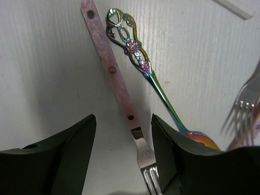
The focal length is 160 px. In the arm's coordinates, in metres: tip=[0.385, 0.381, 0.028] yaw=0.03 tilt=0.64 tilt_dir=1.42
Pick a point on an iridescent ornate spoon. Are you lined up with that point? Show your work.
Iridescent ornate spoon: at (138, 57)
Where the gripper would land if lowered straight down: (123, 117)
Gap right in the picture ≈ 0.014 m
Gap up in the picture ≈ 0.056 m
Picture right, in the arm's axes = (cos(yaw), sin(yaw)) = (cos(0.03), sin(0.03)) = (1.000, 0.030)
Picture up, in the arm's axes = (-sin(yaw), cos(yaw)) = (-0.030, 1.000)
Move = gap right × picture right + gap up × picture up = 0.014 × (1.000, 0.030) + 0.056 × (-0.030, 1.000) = (0.012, 0.056) m
Goal = tip + move = (0.385, 0.381) + (0.012, 0.056) = (0.397, 0.437) m
Distance to move = √(0.012² + 0.056²) = 0.057 m
Lined up (within 0.02 m)? 0.057 ≥ 0.02, so no
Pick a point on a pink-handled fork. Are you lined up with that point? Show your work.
Pink-handled fork: at (116, 77)
Where the gripper would land if lowered straight down: (123, 117)
Gap right in the picture ≈ -0.007 m
Gap up in the picture ≈ 0.038 m
Picture right, in the arm's axes = (cos(yaw), sin(yaw)) = (cos(0.03), sin(0.03)) = (1.000, 0.030)
Picture up, in the arm's axes = (-sin(yaw), cos(yaw)) = (-0.030, 1.000)
Move = gap right × picture right + gap up × picture up = -0.007 × (1.000, 0.030) + 0.038 × (-0.030, 1.000) = (-0.008, 0.038) m
Goal = tip + move = (0.385, 0.381) + (-0.008, 0.038) = (0.377, 0.419) m
Distance to move = √((-0.008)² + 0.038²) = 0.039 m
Lined up (within 0.02 m)? 0.039 ≥ 0.02, so no
